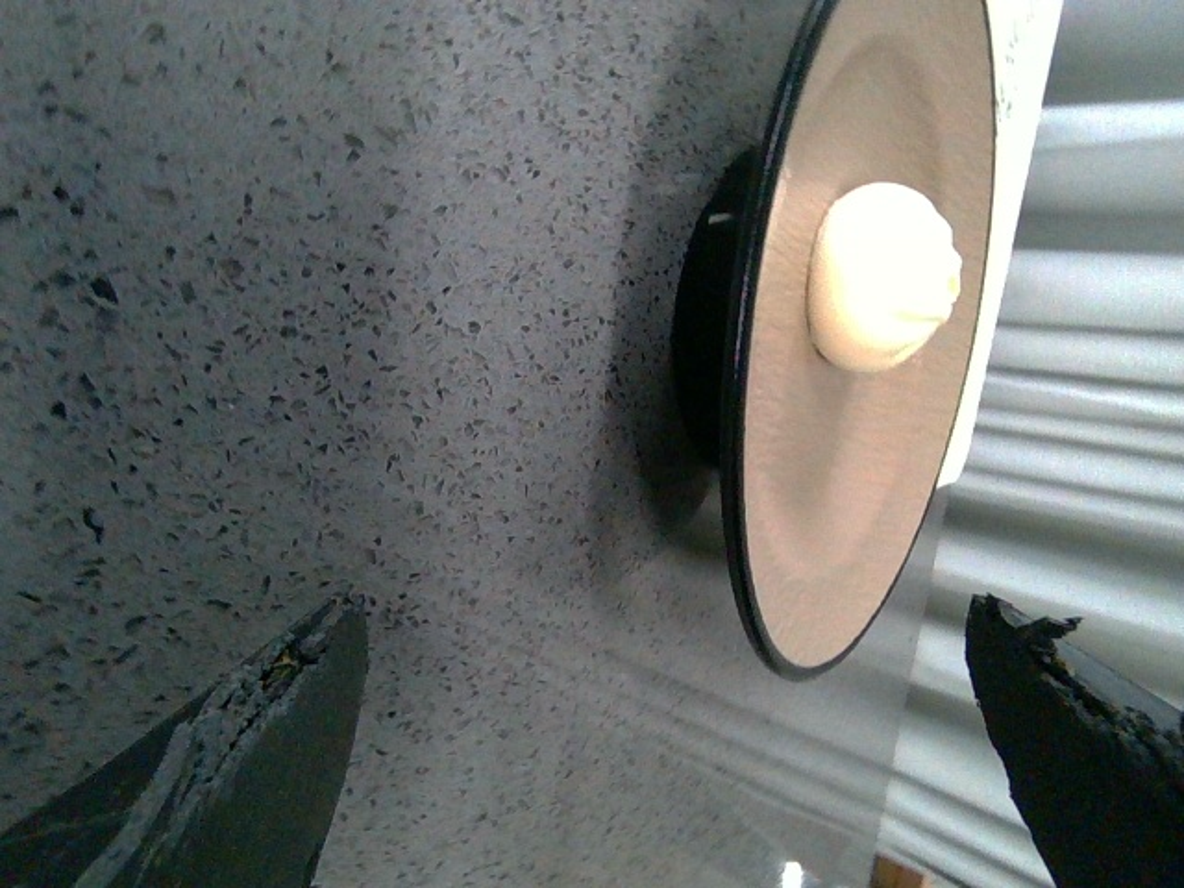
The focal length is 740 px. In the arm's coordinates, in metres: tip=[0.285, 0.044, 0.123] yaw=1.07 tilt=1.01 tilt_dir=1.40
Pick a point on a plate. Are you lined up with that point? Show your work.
Plate: at (870, 535)
Going straight down, the gripper lands at: (337, 522)
Offset right in the image ≈ 0.205 m
Offset up in the image ≈ -0.054 m
Image right, in the arm's axes = (cos(yaw), sin(yaw)) = (cos(1.07), sin(1.07)) = (0.480, 0.877)
Image up, in the arm's axes = (-sin(yaw), cos(yaw)) = (-0.877, 0.480)
Move = offset right * image right + offset up * image up = 0.205 * (0.480, 0.877) + (-0.054) * (-0.877, 0.480) = (0.146, 0.154) m
Target = tip + move = (0.285, 0.044) + (0.146, 0.154) = (0.431, 0.198) m
Length of the move = sqrt(0.146^2 + 0.154^2) = 0.212 m
Lined up (within 0.02 m)? 0.212 >= 0.02, so no
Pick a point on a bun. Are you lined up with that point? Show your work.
Bun: at (883, 274)
Going straight down, the gripper lands at: (337, 522)
Offset right in the image ≈ 0.150 m
Offset up in the image ≈ 0.045 m
Image right, in the arm's axes = (cos(yaw), sin(yaw)) = (cos(1.07), sin(1.07)) = (0.480, 0.877)
Image up, in the arm's axes = (-sin(yaw), cos(yaw)) = (-0.877, 0.480)
Move = offset right * image right + offset up * image up = 0.150 * (0.480, 0.877) + 0.045 * (-0.877, 0.480) = (0.033, 0.153) m
Target = tip + move = (0.285, 0.044) + (0.033, 0.153) = (0.318, 0.197) m
Length of the move = sqrt(0.033^2 + 0.153^2) = 0.157 m
Lined up (within 0.02 m)? 0.157 >= 0.02, so no
